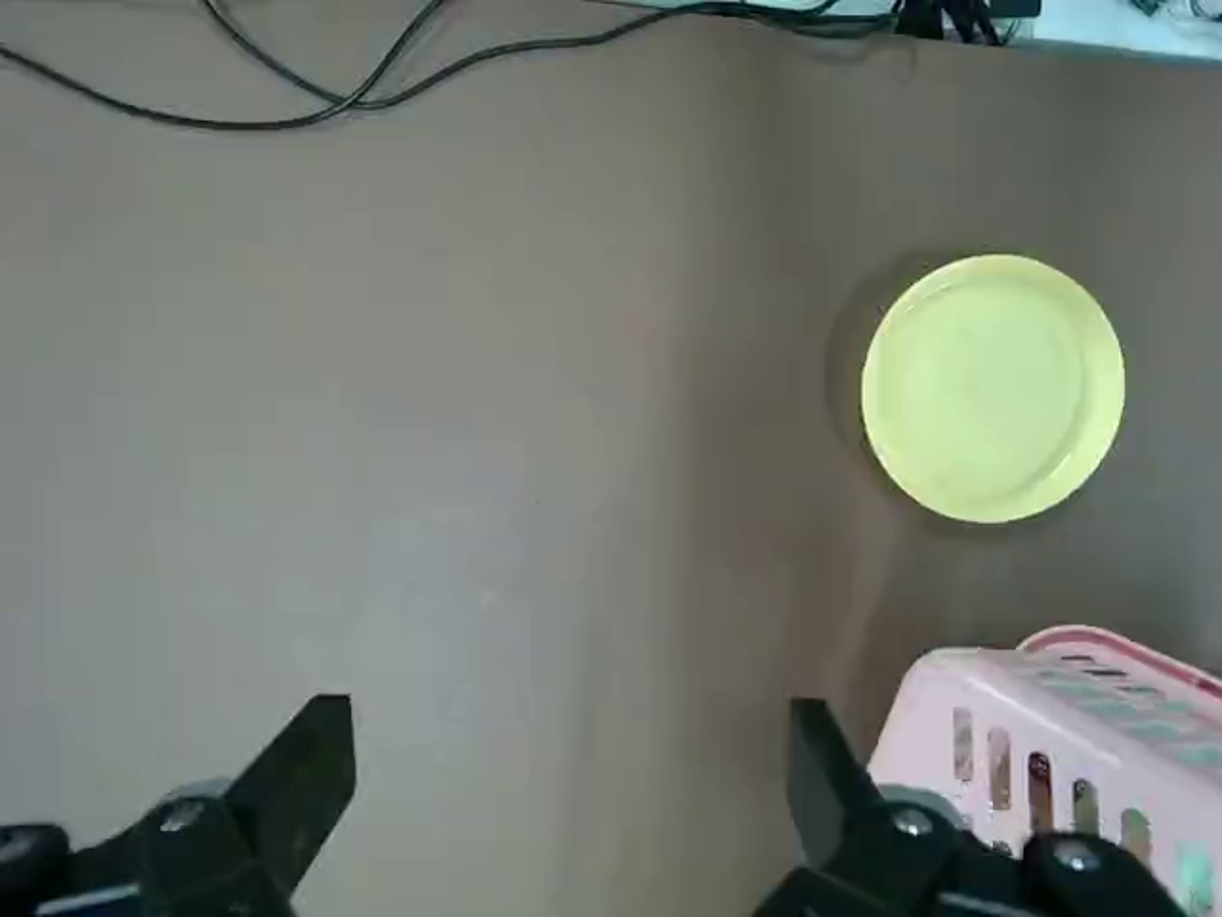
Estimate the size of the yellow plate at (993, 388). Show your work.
Actual size ≈ 18.6 cm
Edge pixels: (992, 255), (992, 522)
Size in pixels = 522 - 255 = 267 px
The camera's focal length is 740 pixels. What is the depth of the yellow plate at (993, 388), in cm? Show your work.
Depth = focal length × actual size / size in pixels = 740 × 18.6 / 267 = 51.6 cm
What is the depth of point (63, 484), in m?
0.528
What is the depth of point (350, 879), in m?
0.546
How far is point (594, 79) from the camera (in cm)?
51.5
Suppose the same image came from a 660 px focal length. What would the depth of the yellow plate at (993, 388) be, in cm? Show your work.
Depth = focal length × actual size / size in pixels = 660 × 18.6 / 267 = 46.0 cm
